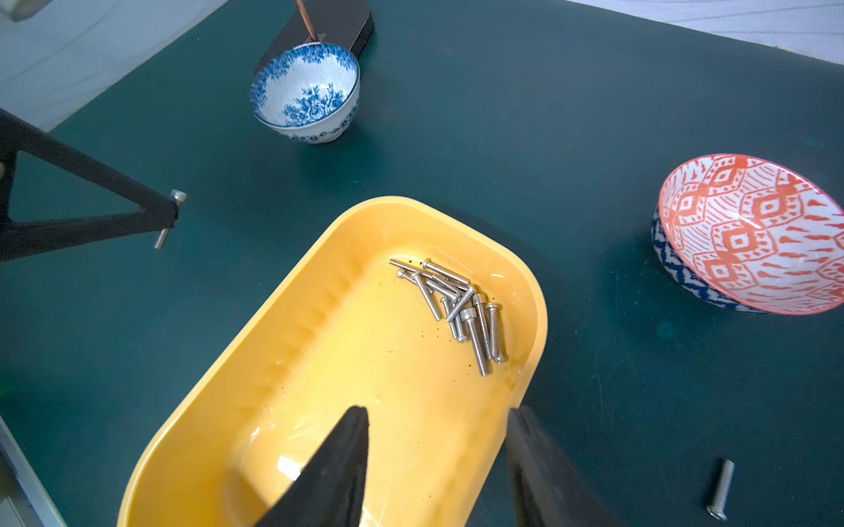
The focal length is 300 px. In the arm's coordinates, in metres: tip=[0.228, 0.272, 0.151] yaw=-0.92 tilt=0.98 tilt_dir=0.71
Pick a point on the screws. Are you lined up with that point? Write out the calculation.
Screws: pixel (456, 305)
Where the gripper would land if it went straight down: (445, 432)
Error right in the picture ≈ 0.012 m
Error up in the picture ≈ 0.087 m
Picture right, in the arm's axes = (cos(yaw), sin(yaw)) = (cos(-0.92), sin(-0.92)) = (0.606, -0.796)
Picture up, in the arm's axes = (-sin(yaw), cos(yaw)) = (0.796, 0.606)
Move = error right × picture right + error up × picture up = 0.012 × (0.606, -0.796) + 0.087 × (0.796, 0.606) = (0.077, 0.043) m
New position = tip + move = (0.228, 0.272) + (0.077, 0.043) = (0.305, 0.315) m
Length of the move = √(0.077² + 0.043²) = 0.088 m
Lined up (within 0.02 m)? 0.088 ≥ 0.02, so no
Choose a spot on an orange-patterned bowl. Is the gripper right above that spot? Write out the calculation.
Orange-patterned bowl: pixel (754, 232)
Where the gripper would land if it went straight down: (445, 432)
Error right in the picture ≈ 0.256 m
Error up in the picture ≈ 0.135 m
Picture right, in the arm's axes = (cos(yaw), sin(yaw)) = (cos(-0.92), sin(-0.92)) = (0.606, -0.796)
Picture up, in the arm's axes = (-sin(yaw), cos(yaw)) = (0.796, 0.606)
Move = error right × picture right + error up × picture up = 0.256 × (0.606, -0.796) + 0.135 × (0.796, 0.606) = (0.263, -0.122) m
New position = tip + move = (0.228, 0.272) + (0.263, -0.122) = (0.491, 0.150) m
Length of the move = √(0.263² + (-0.122)²) = 0.290 m
Lined up (within 0.02 m)? 0.290 ≥ 0.02, so no
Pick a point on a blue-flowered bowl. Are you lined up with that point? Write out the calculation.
Blue-flowered bowl: pixel (306, 91)
Where the gripper would land if it went straight down: (445, 432)
Error right in the picture ≈ -0.157 m
Error up in the picture ≈ 0.329 m
Picture right, in the arm's axes = (cos(yaw), sin(yaw)) = (cos(-0.92), sin(-0.92)) = (0.606, -0.796)
Picture up, in the arm's axes = (-sin(yaw), cos(yaw)) = (0.796, 0.606)
Move = error right × picture right + error up × picture up = -0.157 × (0.606, -0.796) + 0.329 × (0.796, 0.606) = (0.167, 0.324) m
New position = tip + move = (0.228, 0.272) + (0.167, 0.324) = (0.395, 0.596) m
Length of the move = √(0.167² + 0.324²) = 0.365 m
Lined up (within 0.02 m)? 0.365 ≥ 0.02, so no
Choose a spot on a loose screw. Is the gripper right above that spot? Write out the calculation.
Loose screw: pixel (722, 488)
Where the gripper would land if it went straight down: (445, 432)
Error right in the picture ≈ 0.176 m
Error up in the picture ≈ -0.028 m
Picture right, in the arm's axes = (cos(yaw), sin(yaw)) = (cos(-0.92), sin(-0.92)) = (0.606, -0.796)
Picture up, in the arm's axes = (-sin(yaw), cos(yaw)) = (0.796, 0.606)
Move = error right × picture right + error up × picture up = 0.176 × (0.606, -0.796) + (-0.028) × (0.796, 0.606) = (0.084, -0.157) m
New position = tip + move = (0.228, 0.272) + (0.084, -0.157) = (0.312, 0.115) m
Length of the move = √(0.084² + (-0.157)²) = 0.178 m
Lined up (within 0.02 m)? 0.178 ≥ 0.02, so no
